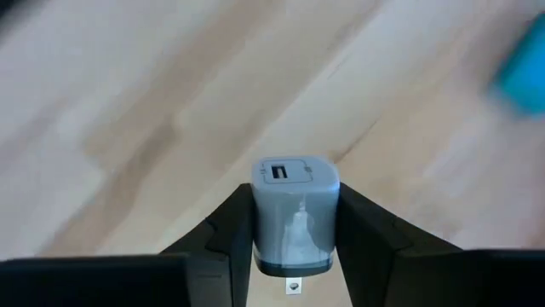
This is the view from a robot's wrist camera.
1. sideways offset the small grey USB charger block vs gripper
0.3 centimetres left.
